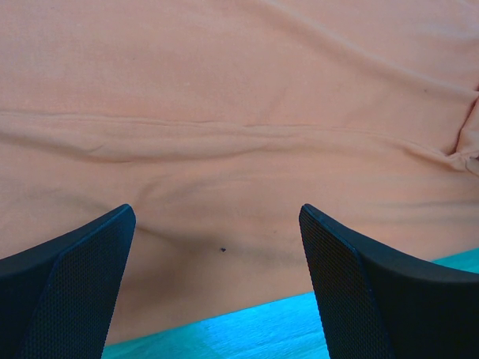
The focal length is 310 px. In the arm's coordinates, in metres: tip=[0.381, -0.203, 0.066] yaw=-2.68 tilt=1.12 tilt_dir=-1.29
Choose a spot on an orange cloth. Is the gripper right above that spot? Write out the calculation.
Orange cloth: at (216, 105)
Spot straight below the gripper: (191, 218)
Gap right in the image ≈ 0.016 m
Gap up in the image ≈ 0.077 m
Image right, in the arm's axes = (cos(yaw), sin(yaw)) = (cos(-2.68), sin(-2.68)) = (-0.895, -0.445)
Image up, in the arm's axes = (-sin(yaw), cos(yaw)) = (0.445, -0.895)
Move = gap right × image right + gap up × image up = 0.016 × (-0.895, -0.445) + 0.077 × (0.445, -0.895) = (0.020, -0.076) m
Target = tip + move = (0.381, -0.203) + (0.020, -0.076) = (0.401, -0.279) m
Length of the move = √(0.020² + (-0.076)²) = 0.079 m
Lined up (within 0.02 m)? 0.079 ≥ 0.02, so no
